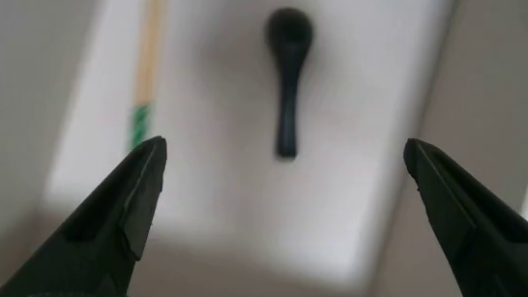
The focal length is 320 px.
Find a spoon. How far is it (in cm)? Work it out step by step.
Location: (287, 79)
Opposite edges: (289, 8), (289, 158)
Size in pixels = 158 - 8 = 150 px
True size ≈ 14.0 cm
Distance from the camera = focal length × true size / size in pixels = 320 × 14.0 / 150 = 29.9 cm
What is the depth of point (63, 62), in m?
0.27
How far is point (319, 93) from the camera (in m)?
0.31
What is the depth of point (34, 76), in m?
0.24
